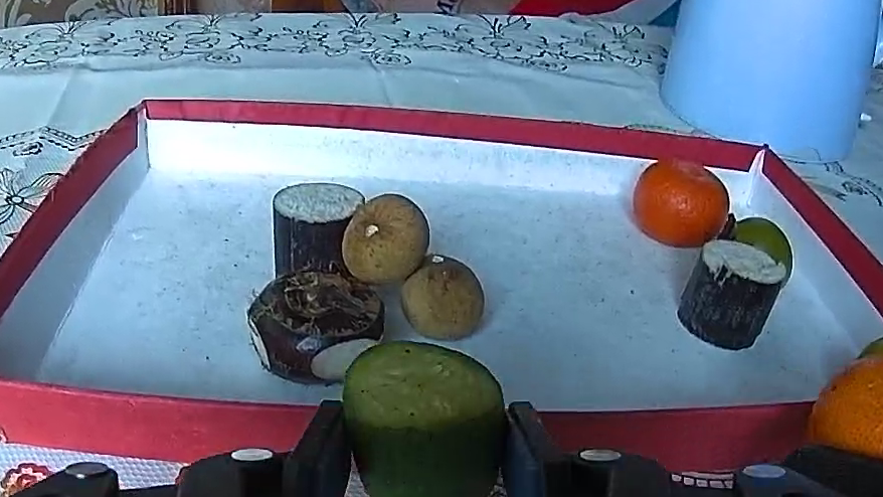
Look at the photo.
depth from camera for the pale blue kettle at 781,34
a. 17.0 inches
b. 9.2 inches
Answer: a
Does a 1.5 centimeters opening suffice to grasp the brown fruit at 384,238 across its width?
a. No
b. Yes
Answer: a
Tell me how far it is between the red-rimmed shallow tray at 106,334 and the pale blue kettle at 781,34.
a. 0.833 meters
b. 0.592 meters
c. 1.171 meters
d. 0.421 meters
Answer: d
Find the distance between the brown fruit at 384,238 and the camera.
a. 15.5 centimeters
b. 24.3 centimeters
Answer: b
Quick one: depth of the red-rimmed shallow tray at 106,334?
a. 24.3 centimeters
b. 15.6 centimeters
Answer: a
